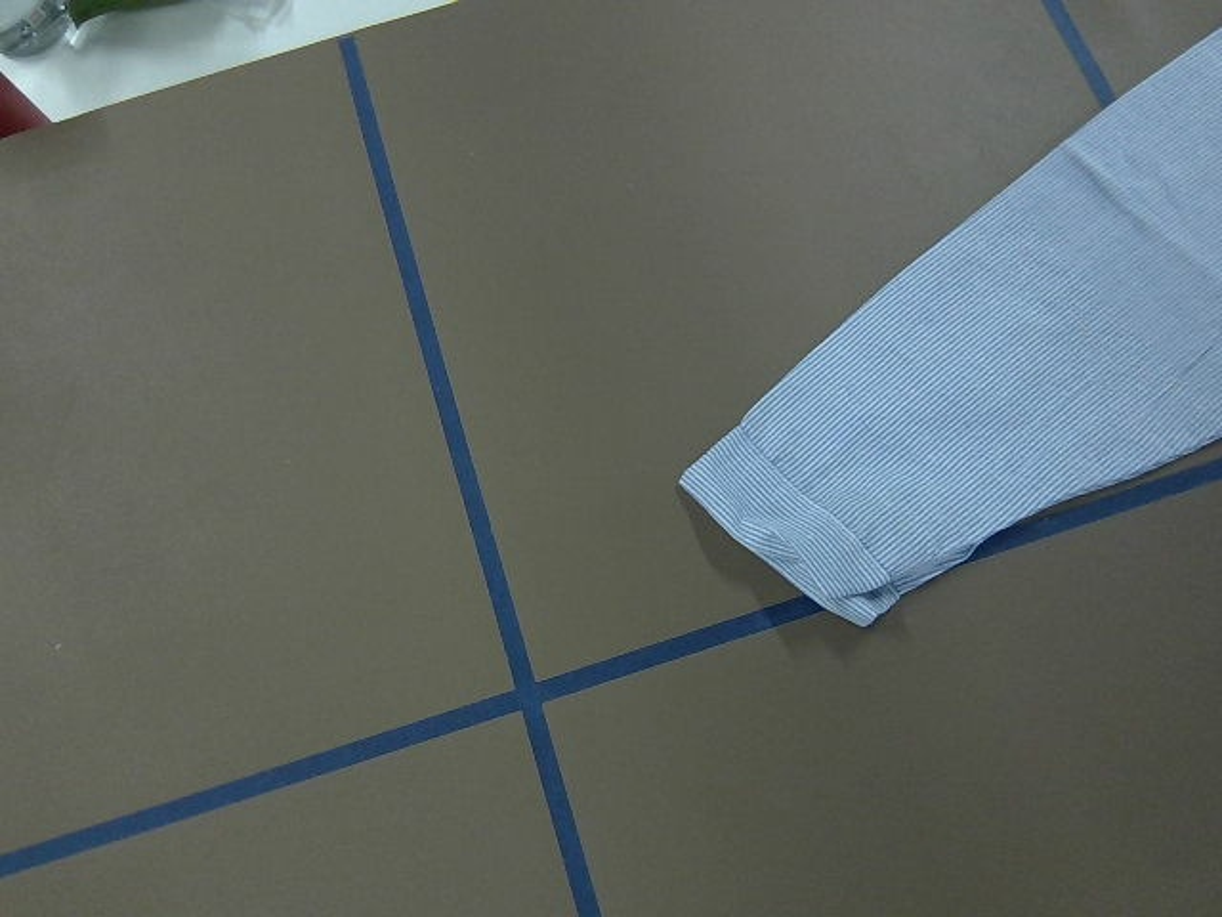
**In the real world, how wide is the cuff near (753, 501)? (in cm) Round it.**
My estimate is 4 cm.

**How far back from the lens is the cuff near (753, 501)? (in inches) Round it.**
Estimated at 17 in.

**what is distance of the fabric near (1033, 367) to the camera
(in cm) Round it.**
Its depth is about 46 cm.

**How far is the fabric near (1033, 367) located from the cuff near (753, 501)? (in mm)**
Straight line: 163 mm.

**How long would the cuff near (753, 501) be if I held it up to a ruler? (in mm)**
Around 112 mm long.

